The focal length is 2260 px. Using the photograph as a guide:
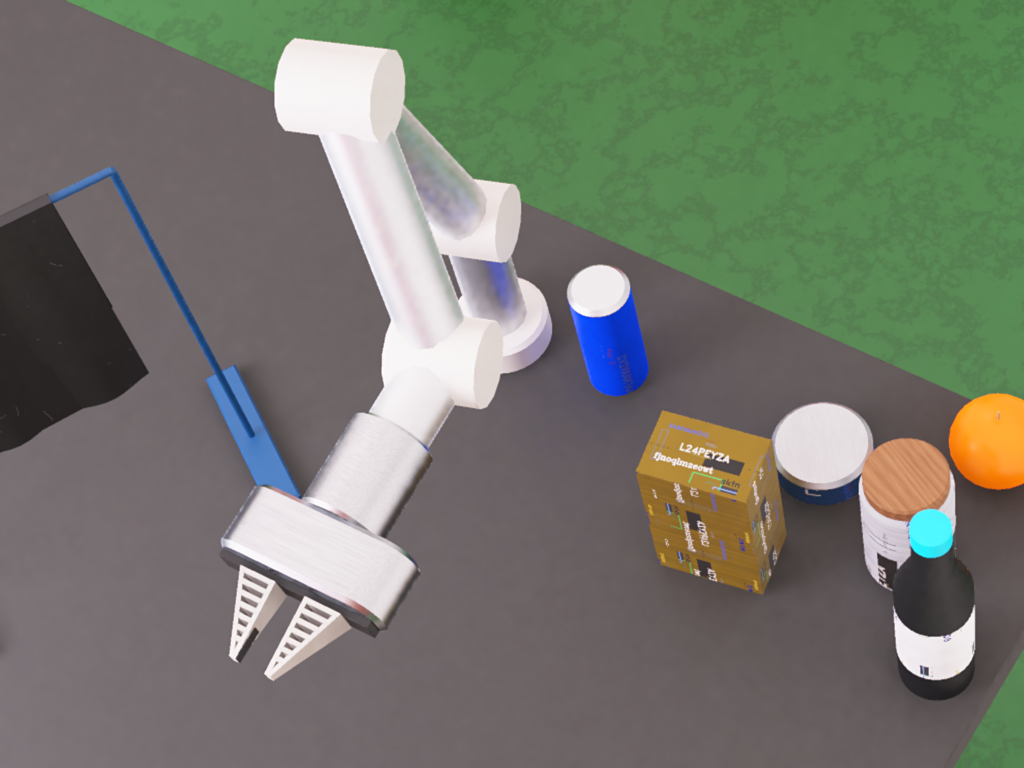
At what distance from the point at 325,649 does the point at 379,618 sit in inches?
13.24

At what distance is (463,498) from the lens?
1954 millimetres

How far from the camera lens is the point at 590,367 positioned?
195.5 centimetres

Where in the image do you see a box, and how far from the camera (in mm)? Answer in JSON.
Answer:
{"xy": [713, 501], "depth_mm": 1745}

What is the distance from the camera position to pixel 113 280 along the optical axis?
2.150 meters

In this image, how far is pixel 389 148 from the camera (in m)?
1.587

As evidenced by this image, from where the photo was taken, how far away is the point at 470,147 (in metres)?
2.940

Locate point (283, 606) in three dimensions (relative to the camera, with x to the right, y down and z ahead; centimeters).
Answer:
(-19.5, 19.0, 192.8)

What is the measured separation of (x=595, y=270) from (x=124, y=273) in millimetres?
510

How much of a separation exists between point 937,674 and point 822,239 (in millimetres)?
1104

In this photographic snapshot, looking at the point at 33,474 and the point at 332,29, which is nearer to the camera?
the point at 33,474

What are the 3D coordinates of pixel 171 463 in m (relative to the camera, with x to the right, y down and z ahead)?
(-0.306, 0.071, 2.027)

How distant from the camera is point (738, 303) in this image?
201.2 cm

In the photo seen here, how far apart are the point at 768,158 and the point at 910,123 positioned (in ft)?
0.599

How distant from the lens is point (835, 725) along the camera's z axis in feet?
5.852

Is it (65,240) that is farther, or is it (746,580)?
(746,580)

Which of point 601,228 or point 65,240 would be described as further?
point 601,228

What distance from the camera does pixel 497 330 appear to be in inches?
65.73

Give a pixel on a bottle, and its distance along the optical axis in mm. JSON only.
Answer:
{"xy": [934, 612], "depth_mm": 1658}
